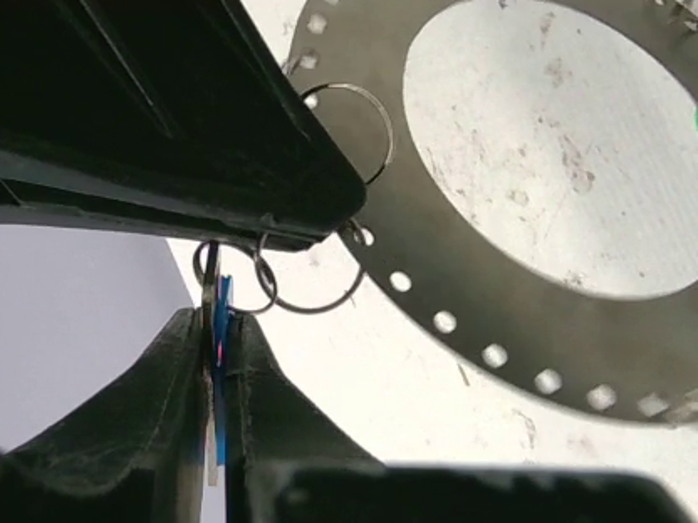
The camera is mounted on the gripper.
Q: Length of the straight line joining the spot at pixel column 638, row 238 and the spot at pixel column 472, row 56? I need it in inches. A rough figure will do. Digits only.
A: 4
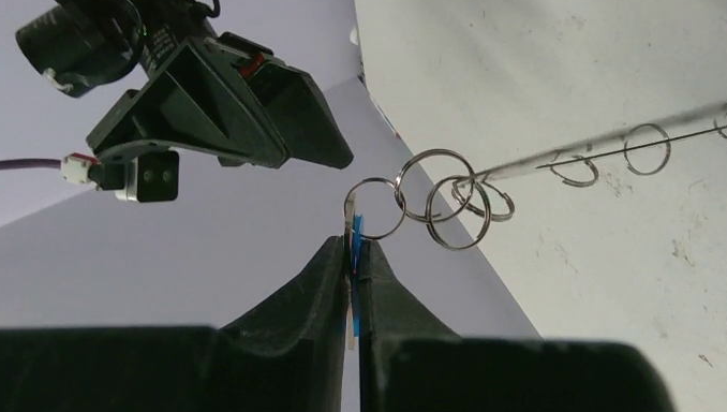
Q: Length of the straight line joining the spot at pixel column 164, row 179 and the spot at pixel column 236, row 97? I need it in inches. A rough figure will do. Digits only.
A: 6
